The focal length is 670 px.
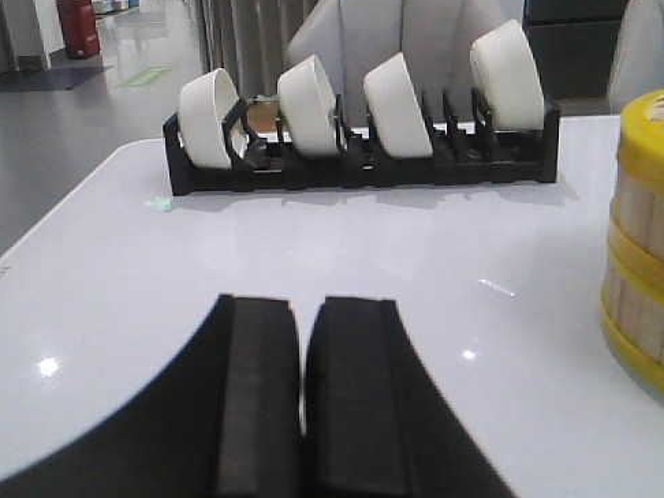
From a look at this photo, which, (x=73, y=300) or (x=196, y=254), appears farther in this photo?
(x=196, y=254)

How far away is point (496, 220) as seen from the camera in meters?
0.62

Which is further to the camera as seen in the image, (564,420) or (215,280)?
(215,280)

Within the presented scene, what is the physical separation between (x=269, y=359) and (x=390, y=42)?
1.51 metres

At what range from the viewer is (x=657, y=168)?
0.36 meters

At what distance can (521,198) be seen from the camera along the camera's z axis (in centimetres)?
66.0

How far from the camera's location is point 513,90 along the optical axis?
65.6cm

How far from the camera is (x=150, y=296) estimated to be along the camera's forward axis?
52.3cm

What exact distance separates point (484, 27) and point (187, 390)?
1432 millimetres

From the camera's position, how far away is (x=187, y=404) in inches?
3.37

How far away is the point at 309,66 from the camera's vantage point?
0.71 m

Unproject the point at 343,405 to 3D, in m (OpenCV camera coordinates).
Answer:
(0.001, 0.020, 0.087)

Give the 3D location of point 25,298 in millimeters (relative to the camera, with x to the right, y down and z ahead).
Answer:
(-244, 39, 531)

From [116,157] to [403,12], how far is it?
903 mm

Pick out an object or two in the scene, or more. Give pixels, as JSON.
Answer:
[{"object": "bowl rack", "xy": [368, 134]}]

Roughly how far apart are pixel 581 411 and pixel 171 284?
1.029 feet

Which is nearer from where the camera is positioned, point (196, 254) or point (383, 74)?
point (196, 254)

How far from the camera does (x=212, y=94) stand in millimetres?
688
